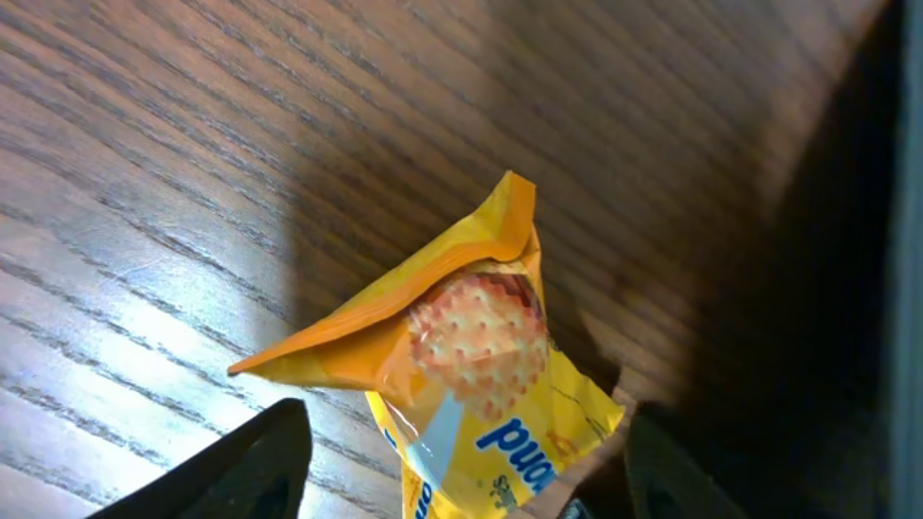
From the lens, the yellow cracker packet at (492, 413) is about 8 centimeters away.
